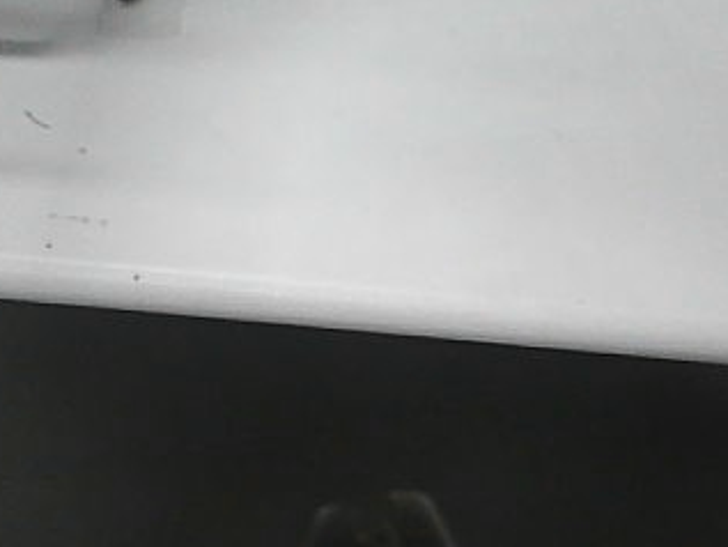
| larger camera distance the point at x=230, y=502 or the point at x=533, y=341 | the point at x=230, y=502 |
| the point at x=155, y=396 distance from lens | 111.6 centimeters |
| the point at x=471, y=12 camera depth | 41.9 centimeters |
| depth at the point at x=703, y=12 | 41.8 centimeters |
| straight-line distance the point at x=471, y=12 to the point at x=155, y=396 | 77.1 centimeters |
| the point at x=552, y=327 z distance from camera | 37.2 centimeters |
| line length the point at x=230, y=502 to the point at x=703, y=12 | 77.6 centimeters |
